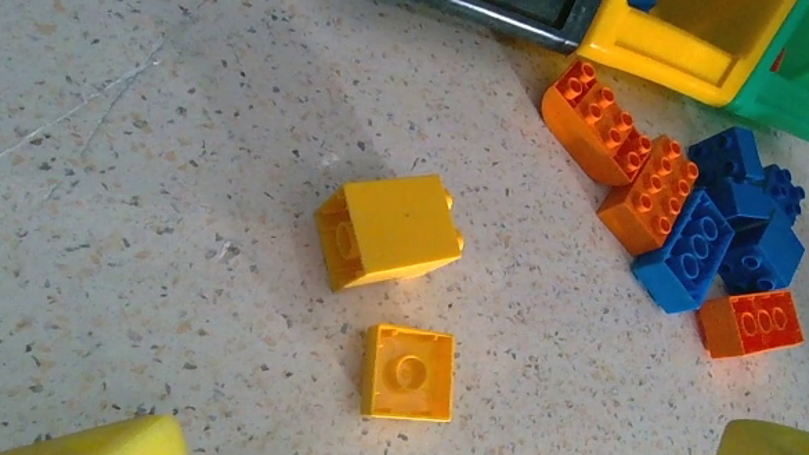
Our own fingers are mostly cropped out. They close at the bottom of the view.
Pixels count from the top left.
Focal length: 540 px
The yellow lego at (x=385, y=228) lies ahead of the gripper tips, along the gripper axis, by 9 cm.
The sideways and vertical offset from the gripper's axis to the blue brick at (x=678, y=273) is 11 cm right and 6 cm down.
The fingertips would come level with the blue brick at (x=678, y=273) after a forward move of 17 cm.
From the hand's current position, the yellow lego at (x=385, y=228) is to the left.
